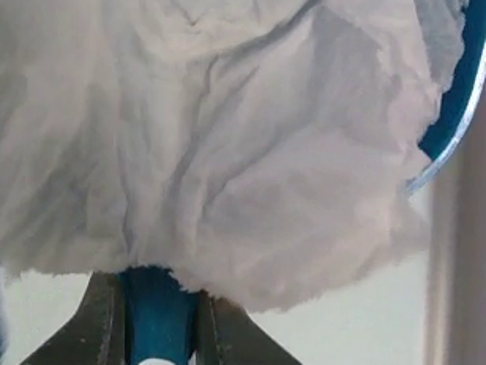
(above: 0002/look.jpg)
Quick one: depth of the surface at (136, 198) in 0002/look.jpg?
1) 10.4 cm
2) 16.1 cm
1) 10.4 cm
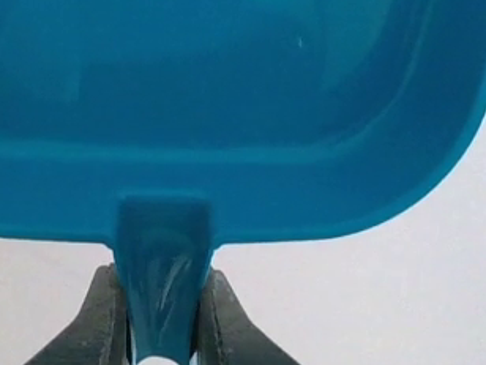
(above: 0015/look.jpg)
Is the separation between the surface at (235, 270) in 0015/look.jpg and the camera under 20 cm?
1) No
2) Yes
1) No
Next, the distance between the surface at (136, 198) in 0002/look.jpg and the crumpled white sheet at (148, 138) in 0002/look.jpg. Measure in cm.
1.0 cm
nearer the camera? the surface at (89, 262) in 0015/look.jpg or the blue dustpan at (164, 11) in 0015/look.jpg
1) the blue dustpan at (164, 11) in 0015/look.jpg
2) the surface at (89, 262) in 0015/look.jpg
1) the blue dustpan at (164, 11) in 0015/look.jpg
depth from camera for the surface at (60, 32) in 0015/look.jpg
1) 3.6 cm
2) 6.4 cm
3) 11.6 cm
3) 11.6 cm
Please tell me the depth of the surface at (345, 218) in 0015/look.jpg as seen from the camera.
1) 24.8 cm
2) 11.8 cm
2) 11.8 cm
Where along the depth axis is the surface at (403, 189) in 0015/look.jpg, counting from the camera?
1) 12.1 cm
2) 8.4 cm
1) 12.1 cm
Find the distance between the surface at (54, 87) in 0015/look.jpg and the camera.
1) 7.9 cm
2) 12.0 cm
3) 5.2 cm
2) 12.0 cm
